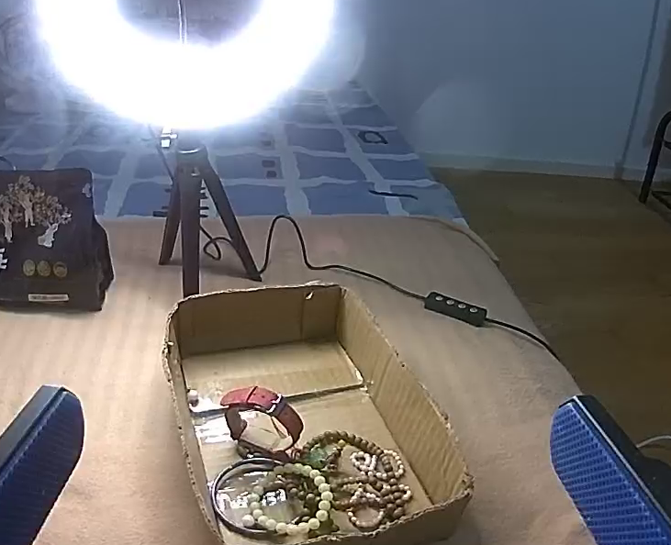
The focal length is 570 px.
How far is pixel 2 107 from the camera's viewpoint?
1174mm

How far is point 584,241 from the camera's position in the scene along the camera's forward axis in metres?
1.60

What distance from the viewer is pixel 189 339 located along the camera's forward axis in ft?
1.67

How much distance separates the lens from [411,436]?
0.43 metres

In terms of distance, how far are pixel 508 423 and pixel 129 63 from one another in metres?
0.48

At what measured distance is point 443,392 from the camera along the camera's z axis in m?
0.51

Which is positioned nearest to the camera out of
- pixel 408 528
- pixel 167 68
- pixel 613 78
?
pixel 408 528

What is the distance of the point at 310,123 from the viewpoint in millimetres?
1271

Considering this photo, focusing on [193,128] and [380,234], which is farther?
[380,234]

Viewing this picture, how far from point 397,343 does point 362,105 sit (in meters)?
1.03

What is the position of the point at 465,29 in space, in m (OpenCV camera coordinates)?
(0.449, -0.811, 1.749)

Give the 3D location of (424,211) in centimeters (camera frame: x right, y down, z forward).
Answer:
(14.2, -9.6, 88.8)

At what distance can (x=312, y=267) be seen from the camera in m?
0.69

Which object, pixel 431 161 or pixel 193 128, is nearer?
pixel 193 128

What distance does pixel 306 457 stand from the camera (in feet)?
1.37

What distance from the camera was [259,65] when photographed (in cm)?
48.2

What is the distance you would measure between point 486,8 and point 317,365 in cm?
163.0

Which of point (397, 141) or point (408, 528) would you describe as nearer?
point (408, 528)

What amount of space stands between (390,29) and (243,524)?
5.521 ft

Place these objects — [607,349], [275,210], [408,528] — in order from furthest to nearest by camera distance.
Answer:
[607,349] > [275,210] > [408,528]

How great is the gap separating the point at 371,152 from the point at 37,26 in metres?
0.82

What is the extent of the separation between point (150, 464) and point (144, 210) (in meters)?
0.49

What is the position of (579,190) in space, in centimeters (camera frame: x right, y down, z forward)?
(92.0, -29.4, 197.0)
